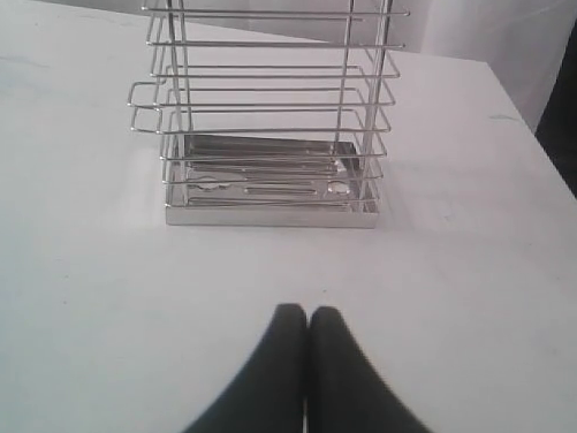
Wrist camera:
Which one is more distant from the lens: the surface at column 516, row 209 or the surface at column 215, row 305?
The surface at column 516, row 209
How far from the camera would you say the surface at column 111, row 200 is? I need it in centimetres. Roughly is fine.
42 cm
i need the depth for the surface at column 187, row 403
I need it in centimetres. Roughly is fine.
30 cm
